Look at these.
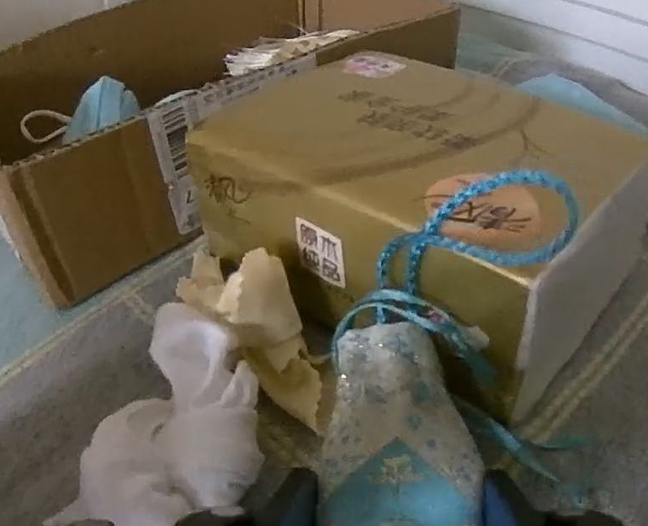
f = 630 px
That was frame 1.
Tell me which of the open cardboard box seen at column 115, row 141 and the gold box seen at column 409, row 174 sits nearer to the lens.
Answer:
The gold box.
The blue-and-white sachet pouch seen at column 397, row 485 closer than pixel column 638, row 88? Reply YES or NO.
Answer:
YES.
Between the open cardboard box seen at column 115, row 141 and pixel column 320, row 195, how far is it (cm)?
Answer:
8.4 centimetres.
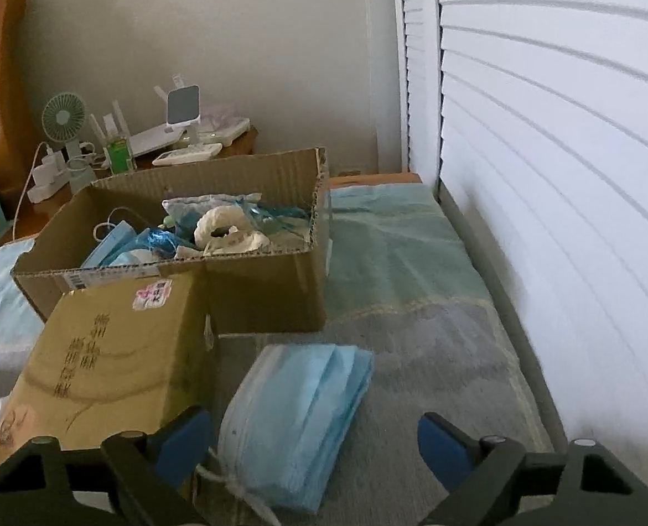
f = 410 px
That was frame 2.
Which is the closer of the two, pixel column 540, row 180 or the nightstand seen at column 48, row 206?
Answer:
Pixel column 540, row 180.
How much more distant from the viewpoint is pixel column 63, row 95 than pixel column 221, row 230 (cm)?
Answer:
37.0 centimetres.
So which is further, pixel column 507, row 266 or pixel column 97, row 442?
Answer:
Pixel column 507, row 266.
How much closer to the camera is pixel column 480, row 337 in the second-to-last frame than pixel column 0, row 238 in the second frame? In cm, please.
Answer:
52.7 centimetres.
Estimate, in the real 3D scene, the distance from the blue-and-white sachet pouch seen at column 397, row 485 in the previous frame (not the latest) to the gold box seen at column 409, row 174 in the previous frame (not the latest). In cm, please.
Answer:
8.3 centimetres.
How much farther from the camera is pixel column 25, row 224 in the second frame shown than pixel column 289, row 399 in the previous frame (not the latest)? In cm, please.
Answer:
47.6 centimetres.
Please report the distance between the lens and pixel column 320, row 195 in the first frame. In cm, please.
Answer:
17.4 centimetres.
